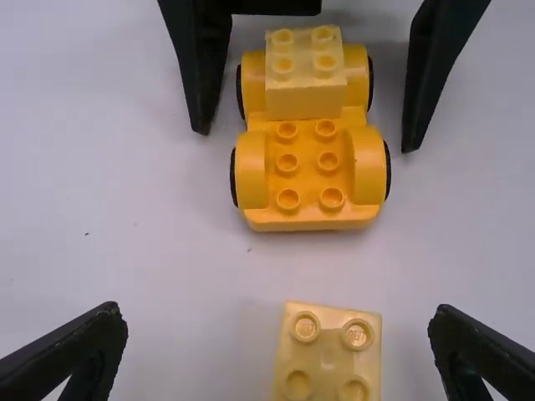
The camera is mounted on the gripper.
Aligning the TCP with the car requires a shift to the right.
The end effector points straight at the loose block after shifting 17 mm to the right and 15 mm down.
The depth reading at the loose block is 101 mm.
